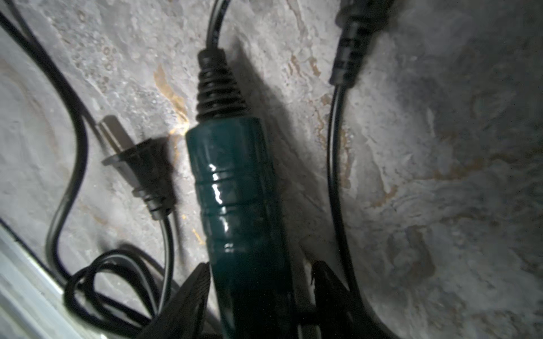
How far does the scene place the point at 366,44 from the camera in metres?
0.074

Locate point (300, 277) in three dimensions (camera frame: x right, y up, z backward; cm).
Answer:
(2.0, -5.7, -10.4)

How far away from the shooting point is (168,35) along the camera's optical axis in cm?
9.3

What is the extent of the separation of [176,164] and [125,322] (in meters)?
0.092

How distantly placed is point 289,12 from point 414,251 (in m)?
0.117

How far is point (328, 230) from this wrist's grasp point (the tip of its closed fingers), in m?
0.035

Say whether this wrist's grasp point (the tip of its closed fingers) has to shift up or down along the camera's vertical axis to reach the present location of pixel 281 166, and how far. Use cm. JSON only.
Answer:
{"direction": "up", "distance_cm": 5.1}

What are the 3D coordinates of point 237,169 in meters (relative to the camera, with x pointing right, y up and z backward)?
(-0.009, -0.001, -0.069)

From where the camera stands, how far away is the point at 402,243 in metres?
0.090

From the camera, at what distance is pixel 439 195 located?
0.275 ft

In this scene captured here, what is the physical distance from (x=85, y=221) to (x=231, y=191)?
4.89 inches

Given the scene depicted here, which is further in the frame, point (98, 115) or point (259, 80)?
point (98, 115)

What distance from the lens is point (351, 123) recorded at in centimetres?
8.5

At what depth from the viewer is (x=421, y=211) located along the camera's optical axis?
0.086 meters

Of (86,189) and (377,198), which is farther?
(86,189)

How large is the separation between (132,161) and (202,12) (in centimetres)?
7.3

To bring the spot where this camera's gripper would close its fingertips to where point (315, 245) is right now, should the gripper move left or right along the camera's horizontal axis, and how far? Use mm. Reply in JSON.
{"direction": "right", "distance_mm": 23}

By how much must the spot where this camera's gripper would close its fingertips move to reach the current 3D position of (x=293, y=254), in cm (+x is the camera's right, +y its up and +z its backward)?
(1.1, 0.6, -0.8)

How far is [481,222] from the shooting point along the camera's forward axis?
0.271 ft

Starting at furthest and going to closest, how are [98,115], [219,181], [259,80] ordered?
1. [98,115]
2. [259,80]
3. [219,181]

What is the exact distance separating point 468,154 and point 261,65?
0.095 metres

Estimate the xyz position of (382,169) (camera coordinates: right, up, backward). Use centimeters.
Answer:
(5.4, -0.2, -8.6)

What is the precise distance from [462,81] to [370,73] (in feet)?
0.112

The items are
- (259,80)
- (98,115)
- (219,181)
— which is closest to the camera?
(219,181)

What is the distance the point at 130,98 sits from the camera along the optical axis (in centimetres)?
10.4

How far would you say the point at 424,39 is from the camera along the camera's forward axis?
2.94 inches
